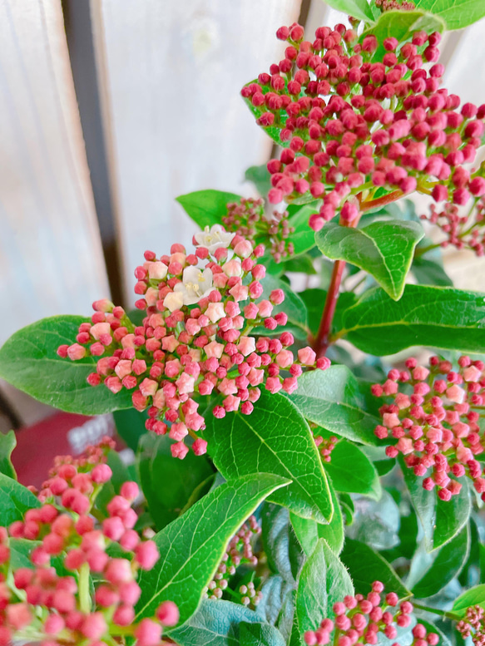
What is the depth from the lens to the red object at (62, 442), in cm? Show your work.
Edges: (17, 479), (110, 414)
Actual size across the line of sight ≈ 6.1 cm
Size in the image = √((110 − 17)² + (479 − 414)²) = 113 px
Focal length ≈ 670 px
Depth = focal length × actual size / size in the image = 670 × 6.1 / 113 = 36.2 cm
